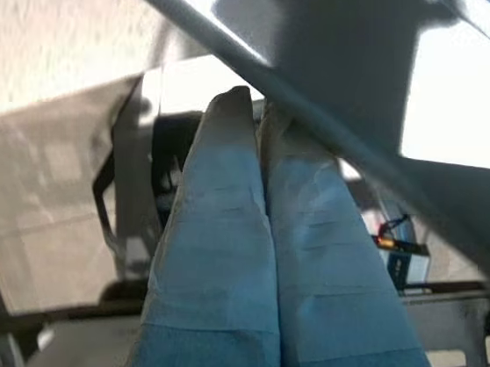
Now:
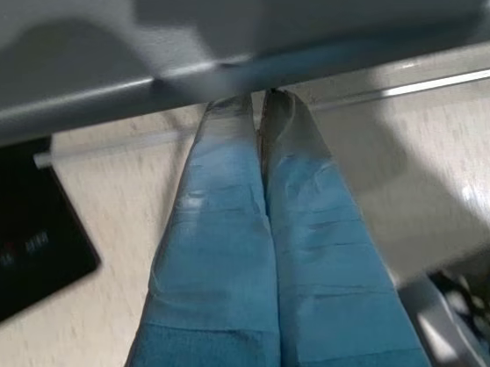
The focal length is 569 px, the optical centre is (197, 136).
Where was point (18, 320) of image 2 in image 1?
out of view
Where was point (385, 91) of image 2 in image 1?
out of view
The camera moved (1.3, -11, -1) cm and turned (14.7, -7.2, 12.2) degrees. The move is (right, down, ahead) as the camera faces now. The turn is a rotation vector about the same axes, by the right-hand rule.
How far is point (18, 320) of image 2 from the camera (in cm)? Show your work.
Match in image 1: out of view, so can't triangulate
Depth ≈ 44.2 cm
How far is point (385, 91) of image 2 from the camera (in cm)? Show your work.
Match in image 1: out of view, so can't triangulate
Depth ≈ 35.6 cm
